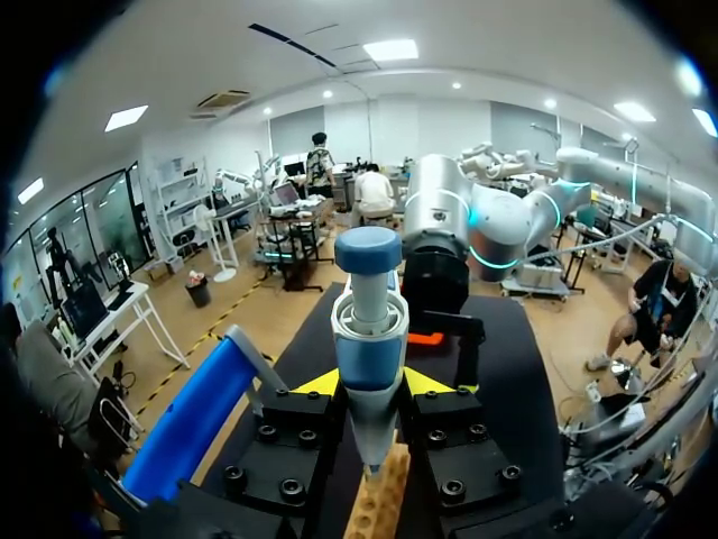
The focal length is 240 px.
Given point (463,378) and point (422,172), return the one farther from the camera.
point (422,172)
distance from camera to point (222,422)? Report lengths in meters. Digits only.
0.216
How far away does point (487,408) sit from the point where this was shot? Report lengths in meters. Digits only.
0.413
Give me the range from the camera to point (360,101). Report lengths in meters. Digits only.
4.213
Could you check which is nearer to the camera, point (166,289) or point (291,332)?
point (291,332)
Give me the direct distance from point (487,408) to point (360,101). Report lengths in meters. Digits only.
5.745
dist point (463,378) to point (166,289)? Report lengths in meters. Digits only.
3.779
